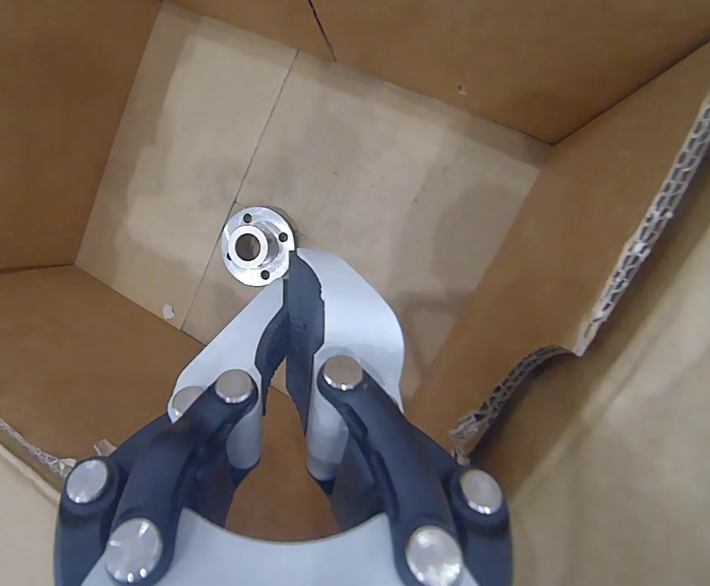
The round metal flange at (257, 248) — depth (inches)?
It's about 10.6 in away.
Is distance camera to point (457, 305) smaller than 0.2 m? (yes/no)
No.
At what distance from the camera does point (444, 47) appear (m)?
Looks like 0.175 m.
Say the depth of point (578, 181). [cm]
Looks like 16.4 cm.
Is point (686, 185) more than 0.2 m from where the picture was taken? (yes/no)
No.
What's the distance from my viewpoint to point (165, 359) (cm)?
It's 25.4 cm away.
